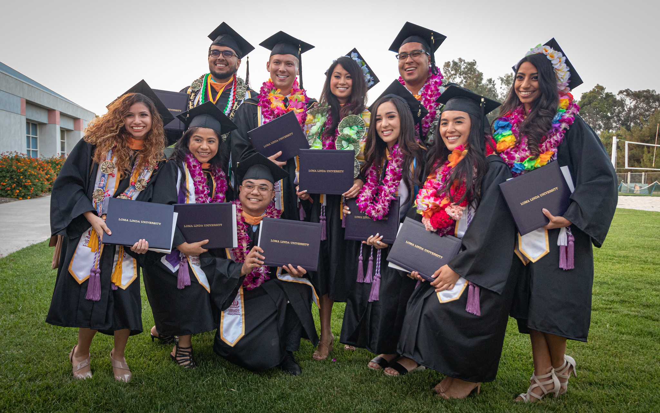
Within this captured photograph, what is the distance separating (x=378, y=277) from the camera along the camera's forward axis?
3.62 meters

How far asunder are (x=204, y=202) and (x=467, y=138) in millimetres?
2290

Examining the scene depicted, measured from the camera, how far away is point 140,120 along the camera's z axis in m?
3.50

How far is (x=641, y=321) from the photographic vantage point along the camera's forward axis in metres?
5.15

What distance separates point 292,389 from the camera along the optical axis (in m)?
3.26

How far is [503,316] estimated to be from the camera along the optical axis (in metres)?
3.00

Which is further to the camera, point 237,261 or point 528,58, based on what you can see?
point 237,261

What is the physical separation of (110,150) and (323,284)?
7.15 ft

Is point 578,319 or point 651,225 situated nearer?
point 578,319

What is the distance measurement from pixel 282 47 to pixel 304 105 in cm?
66

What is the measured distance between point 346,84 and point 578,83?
1.93 m

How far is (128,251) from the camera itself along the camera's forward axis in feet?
11.0

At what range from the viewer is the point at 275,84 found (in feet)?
14.3

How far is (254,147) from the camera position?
4.00 m

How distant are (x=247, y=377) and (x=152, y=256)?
4.14ft

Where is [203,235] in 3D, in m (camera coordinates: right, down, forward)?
(-1.06, 0.24, 3.50)

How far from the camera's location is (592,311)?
570 centimetres

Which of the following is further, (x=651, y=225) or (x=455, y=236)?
(x=651, y=225)

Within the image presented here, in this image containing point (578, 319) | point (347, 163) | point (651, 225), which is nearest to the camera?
point (578, 319)

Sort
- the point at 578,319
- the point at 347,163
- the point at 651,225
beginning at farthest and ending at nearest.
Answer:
the point at 651,225, the point at 347,163, the point at 578,319

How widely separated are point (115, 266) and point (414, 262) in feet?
7.65

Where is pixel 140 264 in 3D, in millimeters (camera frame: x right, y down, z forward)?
(-1557, 472, 3428)

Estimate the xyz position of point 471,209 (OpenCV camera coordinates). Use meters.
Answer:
(1.07, 0.03, 3.13)
